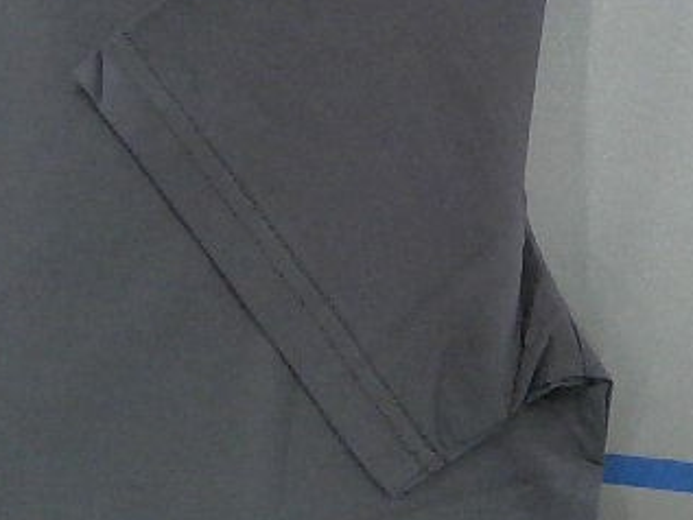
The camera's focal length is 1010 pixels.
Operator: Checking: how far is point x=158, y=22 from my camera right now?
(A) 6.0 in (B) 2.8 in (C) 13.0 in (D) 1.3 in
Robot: C
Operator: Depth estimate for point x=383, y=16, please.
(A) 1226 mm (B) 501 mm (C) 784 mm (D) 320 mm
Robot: D
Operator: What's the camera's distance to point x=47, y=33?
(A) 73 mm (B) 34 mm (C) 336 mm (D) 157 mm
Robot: C
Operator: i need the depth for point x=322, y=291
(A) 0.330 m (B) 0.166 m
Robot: A
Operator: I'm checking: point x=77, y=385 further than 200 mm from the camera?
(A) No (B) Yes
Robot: B
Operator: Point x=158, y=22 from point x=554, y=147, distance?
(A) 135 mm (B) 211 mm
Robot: A
